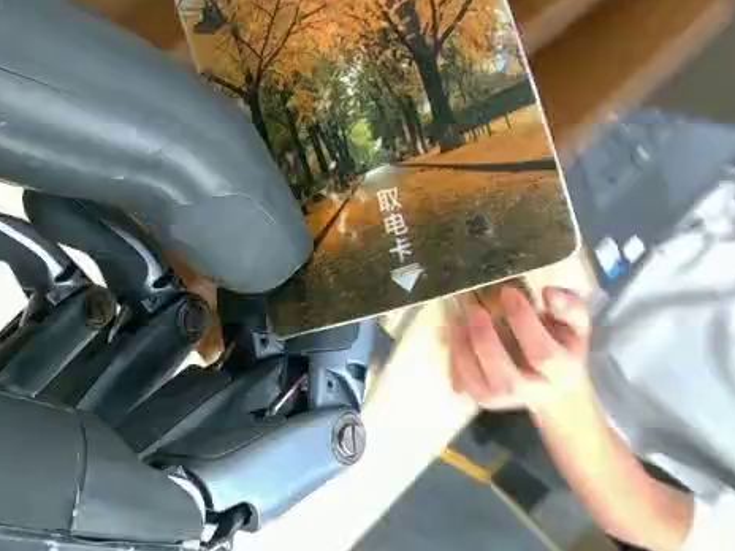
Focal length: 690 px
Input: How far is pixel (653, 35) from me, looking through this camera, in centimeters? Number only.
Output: 21.1
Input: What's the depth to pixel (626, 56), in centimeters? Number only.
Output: 21.0
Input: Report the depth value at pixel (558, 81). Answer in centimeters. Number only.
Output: 20.9
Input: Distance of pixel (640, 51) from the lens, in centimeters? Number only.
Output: 21.0
